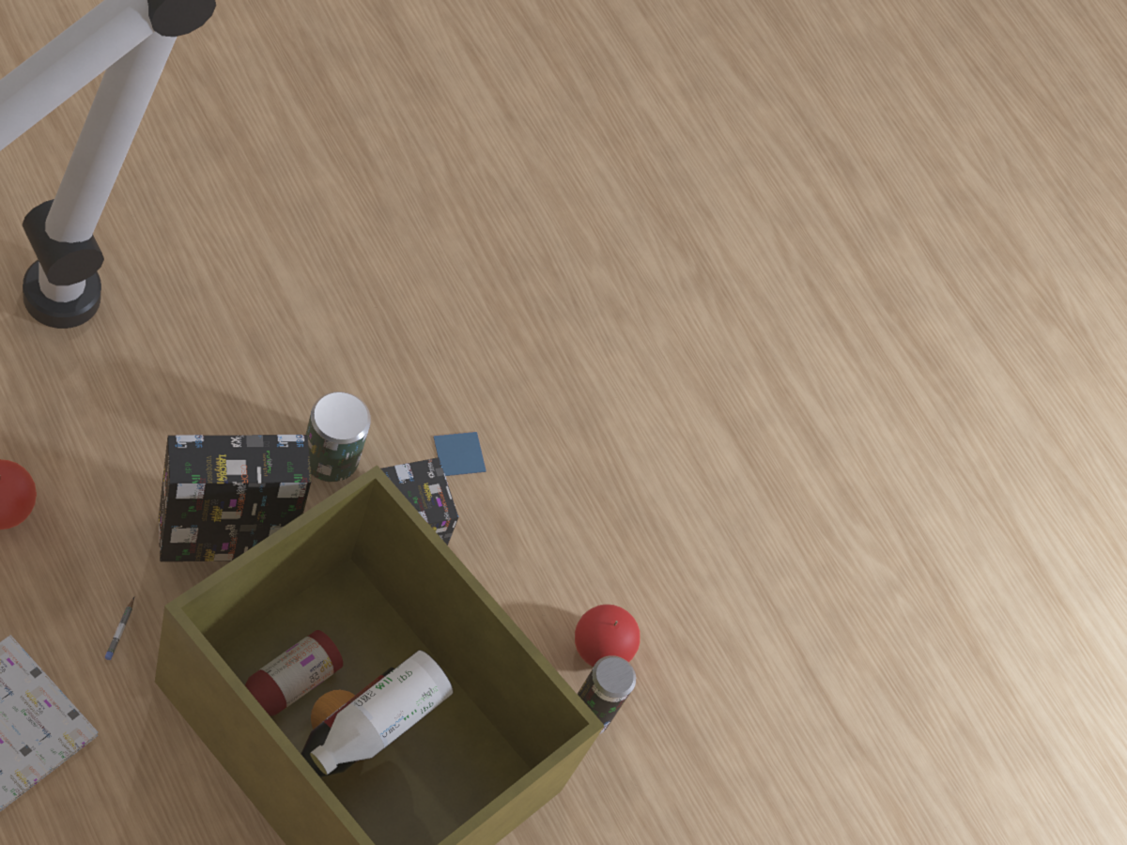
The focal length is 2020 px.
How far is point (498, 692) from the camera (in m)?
2.381
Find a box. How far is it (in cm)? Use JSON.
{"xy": [229, 493], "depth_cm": 231.7}
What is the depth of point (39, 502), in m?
2.457
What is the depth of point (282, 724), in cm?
238.5
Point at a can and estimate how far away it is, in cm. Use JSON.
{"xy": [336, 436], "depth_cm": 246.7}
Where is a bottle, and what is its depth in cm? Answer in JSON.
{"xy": [384, 712], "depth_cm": 222.7}
